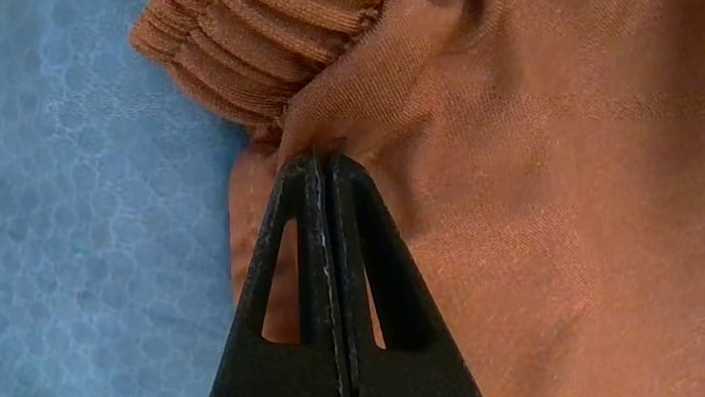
I'd like the distance from the camera to the point at (11, 223). No need to be exact. Use a full sentence. From the viewpoint of this photo, the point at (11, 223) is 6 in away.
depth of the garment at (587, 129)
No need to be exact. Use a full sentence. The camera is separated from the garment at (587, 129) by 6 in.
So how far is the garment at (587, 129) from the point at (11, 223)? No need to be exact. Reply in plain English. Straight-line distance, the garment at (587, 129) to the point at (11, 223): 6 in.
